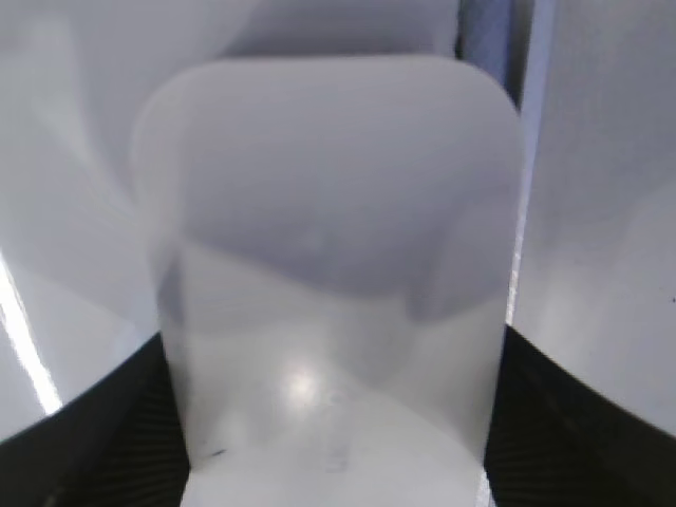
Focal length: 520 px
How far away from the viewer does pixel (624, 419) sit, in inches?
Around 3.0 inches
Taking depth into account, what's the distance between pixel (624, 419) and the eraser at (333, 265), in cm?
Around 4.9 centimeters
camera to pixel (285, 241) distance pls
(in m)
Around 0.087 meters
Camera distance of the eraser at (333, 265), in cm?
Around 8.9 centimeters
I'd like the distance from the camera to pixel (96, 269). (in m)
Around 0.132 meters
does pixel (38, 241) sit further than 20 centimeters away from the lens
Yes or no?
No
